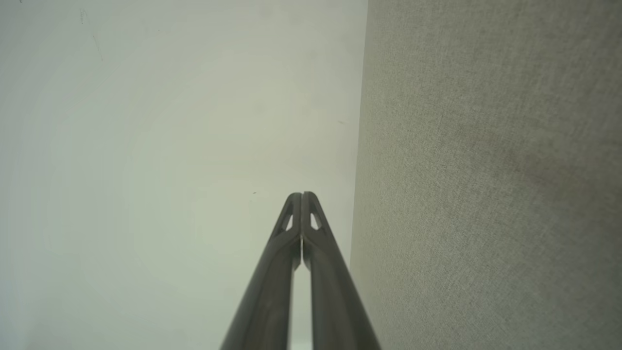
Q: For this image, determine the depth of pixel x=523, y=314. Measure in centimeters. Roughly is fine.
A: 13cm
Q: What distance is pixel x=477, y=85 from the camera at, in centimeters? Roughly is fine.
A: 15cm
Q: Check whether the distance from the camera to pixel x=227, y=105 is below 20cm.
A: no
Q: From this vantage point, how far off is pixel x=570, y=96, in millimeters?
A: 101mm
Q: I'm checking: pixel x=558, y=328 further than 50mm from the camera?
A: yes
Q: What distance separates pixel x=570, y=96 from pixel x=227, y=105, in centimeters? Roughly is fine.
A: 46cm
